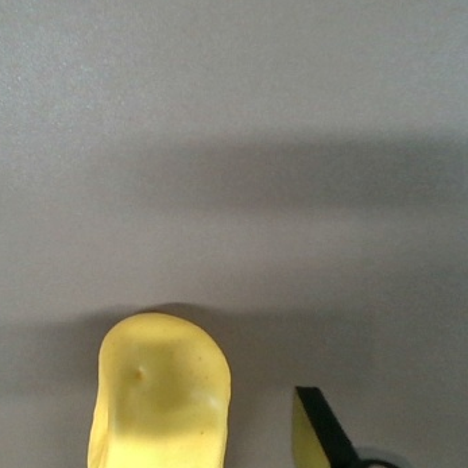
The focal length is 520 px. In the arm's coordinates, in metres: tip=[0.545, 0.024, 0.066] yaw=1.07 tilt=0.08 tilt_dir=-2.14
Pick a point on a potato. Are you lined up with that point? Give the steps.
Potato: pixel (157, 425)
Going straight down, the gripper lands at: (148, 396)
Offset right in the picture ≈ 0.004 m
Offset up in the picture ≈ -0.009 m
Picture right, in the arm's axes = (cos(yaw), sin(yaw)) = (cos(1.07), sin(1.07)) = (0.480, 0.877)
Picture up, in the arm's axes = (-sin(yaw), cos(yaw)) = (-0.877, 0.480)
Move = offset right × picture right + offset up × picture up = 0.004 × (0.480, 0.877) + (-0.009) × (-0.877, 0.480) = (0.010, -0.001) m
Target = tip + move = (0.545, 0.024) + (0.010, -0.001) = (0.555, 0.023) m
Length of the move = √(0.010² + (-0.001)²) = 0.010 m
Lined up (within 0.02 m)? 0.010 < 0.02, so yes
